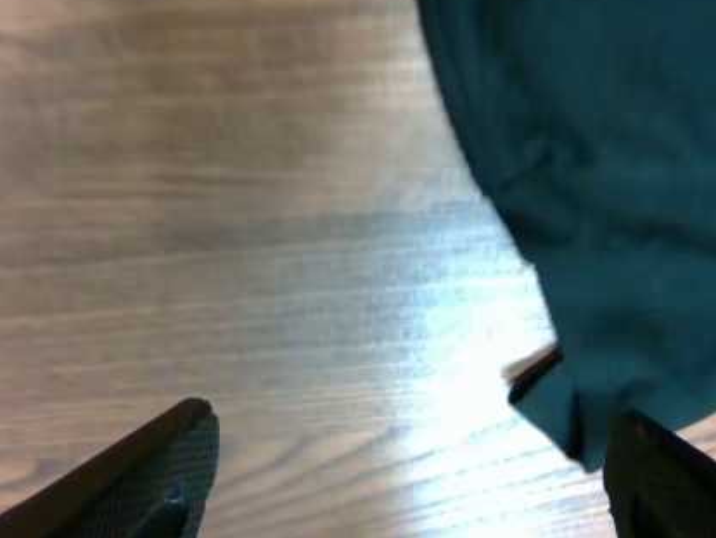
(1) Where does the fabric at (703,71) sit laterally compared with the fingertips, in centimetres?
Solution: 8.0 cm right
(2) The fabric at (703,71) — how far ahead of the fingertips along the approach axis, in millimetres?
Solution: 88 mm
